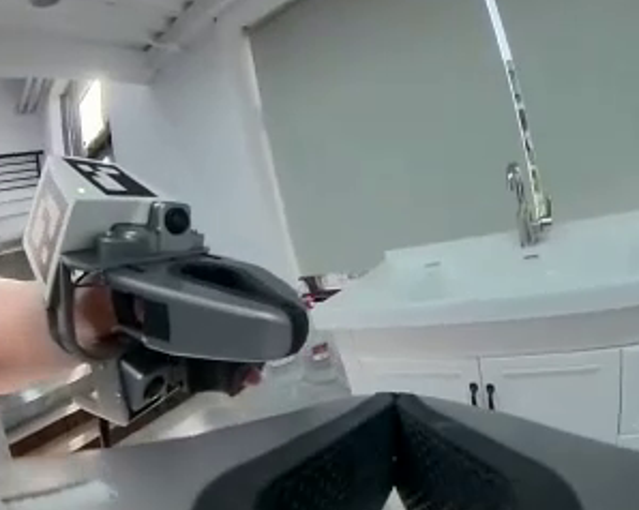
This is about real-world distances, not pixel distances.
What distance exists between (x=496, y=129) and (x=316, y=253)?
1.547 metres

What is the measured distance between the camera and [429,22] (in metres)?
1.537

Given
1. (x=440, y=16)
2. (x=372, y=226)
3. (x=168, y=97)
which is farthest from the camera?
(x=168, y=97)

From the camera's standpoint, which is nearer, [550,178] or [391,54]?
[550,178]

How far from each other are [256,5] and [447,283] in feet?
8.134

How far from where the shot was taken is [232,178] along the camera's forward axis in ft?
8.464

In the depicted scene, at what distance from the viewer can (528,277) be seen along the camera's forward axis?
590 millimetres

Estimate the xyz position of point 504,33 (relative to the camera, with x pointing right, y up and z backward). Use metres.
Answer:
(0.937, 1.212, -1.318)

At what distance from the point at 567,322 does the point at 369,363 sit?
47.8 centimetres

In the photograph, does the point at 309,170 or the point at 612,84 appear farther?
the point at 309,170

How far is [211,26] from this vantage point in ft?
7.654

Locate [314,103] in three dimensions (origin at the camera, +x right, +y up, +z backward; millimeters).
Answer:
(-69, 1047, -2154)

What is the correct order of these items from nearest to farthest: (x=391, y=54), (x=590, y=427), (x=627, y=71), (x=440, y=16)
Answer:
(x=590, y=427) < (x=627, y=71) < (x=440, y=16) < (x=391, y=54)

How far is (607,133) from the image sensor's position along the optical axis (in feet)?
3.775

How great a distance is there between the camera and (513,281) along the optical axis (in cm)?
59.6

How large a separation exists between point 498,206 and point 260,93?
196.4cm

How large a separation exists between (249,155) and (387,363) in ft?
6.727

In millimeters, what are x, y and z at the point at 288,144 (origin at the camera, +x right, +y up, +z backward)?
(-250, 816, -2381)

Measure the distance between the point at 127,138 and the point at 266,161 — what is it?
2.158 metres

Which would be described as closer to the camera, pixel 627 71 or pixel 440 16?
pixel 627 71

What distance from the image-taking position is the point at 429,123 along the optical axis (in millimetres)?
1715

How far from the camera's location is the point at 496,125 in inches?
58.81

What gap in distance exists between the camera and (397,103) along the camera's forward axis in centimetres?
179.8
